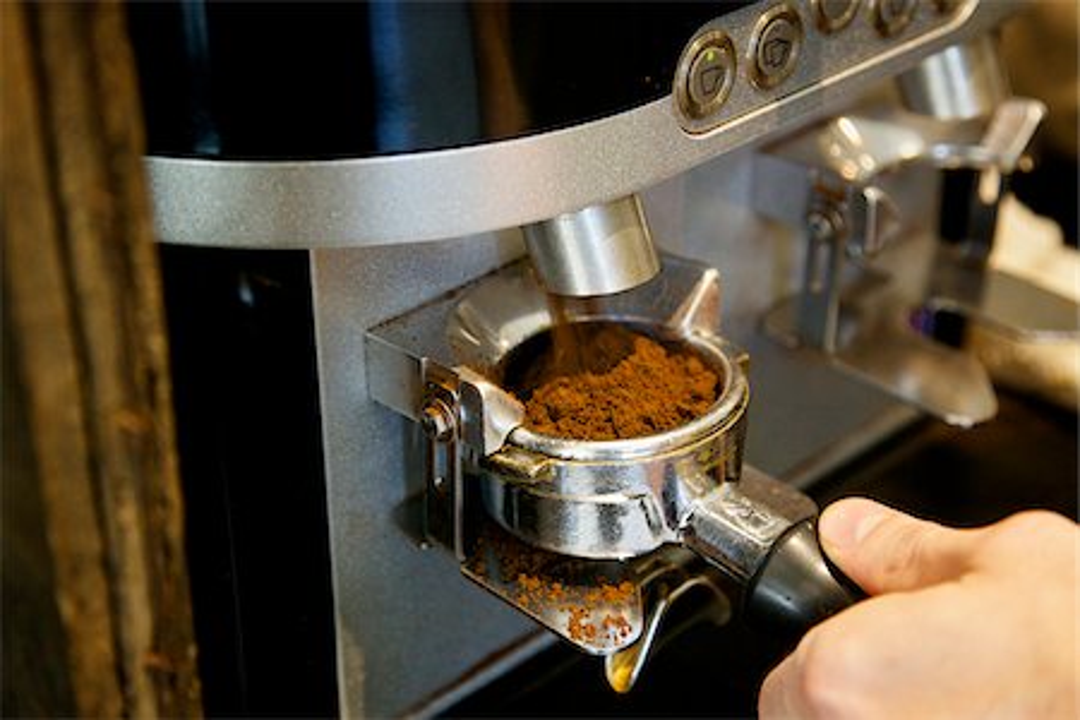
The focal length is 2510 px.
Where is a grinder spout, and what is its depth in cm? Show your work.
Position in the image: (594, 250)
Edges: (531, 258), (651, 241)
Span in the image = √((651 - 531)² + (258 - 241)²) = 121 px
Physical span ≈ 3.5 cm
Distance from the camera = focal length · physical span / span in the image = 2510 · 3.5 / 121 = 72.6 cm
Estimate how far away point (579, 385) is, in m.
0.756
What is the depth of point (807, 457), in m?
0.975
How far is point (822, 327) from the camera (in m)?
0.914
